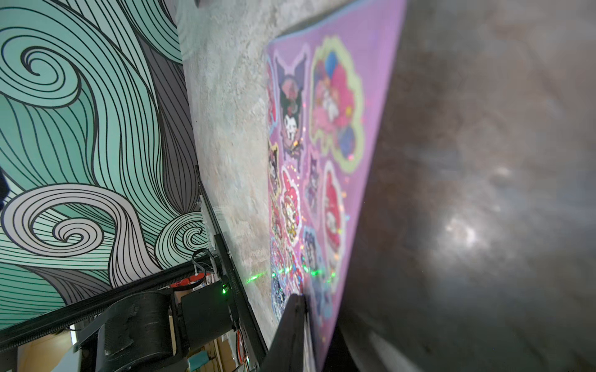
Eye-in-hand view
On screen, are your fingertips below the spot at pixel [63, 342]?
No

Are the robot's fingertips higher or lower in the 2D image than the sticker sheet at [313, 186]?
Lower

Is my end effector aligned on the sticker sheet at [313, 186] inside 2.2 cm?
No

